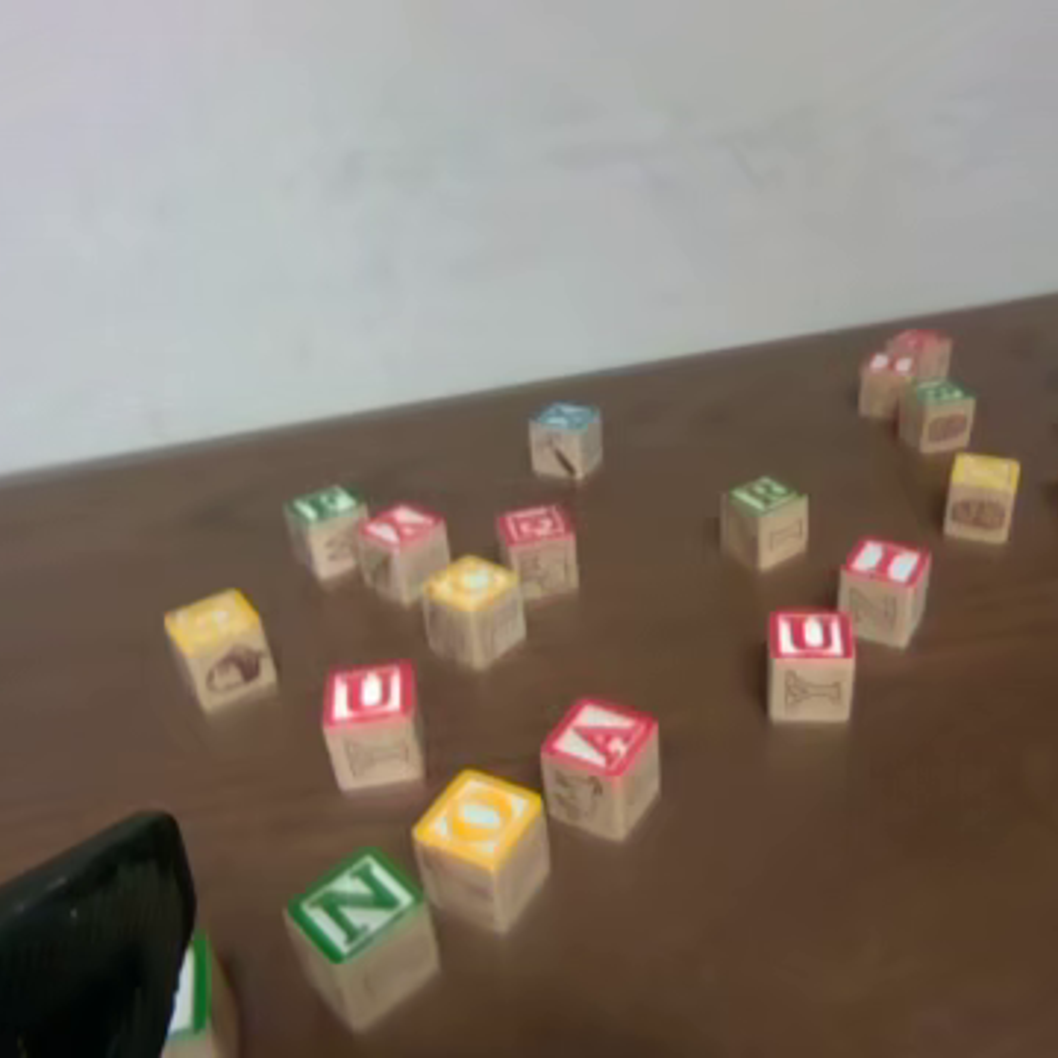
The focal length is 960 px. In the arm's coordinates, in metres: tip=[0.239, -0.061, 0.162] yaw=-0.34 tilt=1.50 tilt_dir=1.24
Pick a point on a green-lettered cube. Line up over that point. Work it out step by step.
Green-lettered cube: pixel (357, 921)
Spot straight below the gripper: below the image
Error right in the image ~ -0.079 m
Error up in the image ~ 0.100 m
Image right, in the arm's axes = (cos(yaw), sin(yaw)) = (cos(-0.34), sin(-0.34)) = (0.943, -0.333)
Image up, in the arm's axes = (-sin(yaw), cos(yaw)) = (0.333, 0.943)
Move = error right * image right + error up * image up = -0.079 * (0.943, -0.333) + 0.100 * (0.333, 0.943) = (-0.041, 0.121) m
New position = tip + move = (0.239, -0.061) + (-0.041, 0.121) = (0.198, 0.060) m
Length of the move = sqrt((-0.041)**2 + 0.121**2) = 0.128 m
Lined up before moving (within 0.02 m)? 0.128 >= 0.02, so no
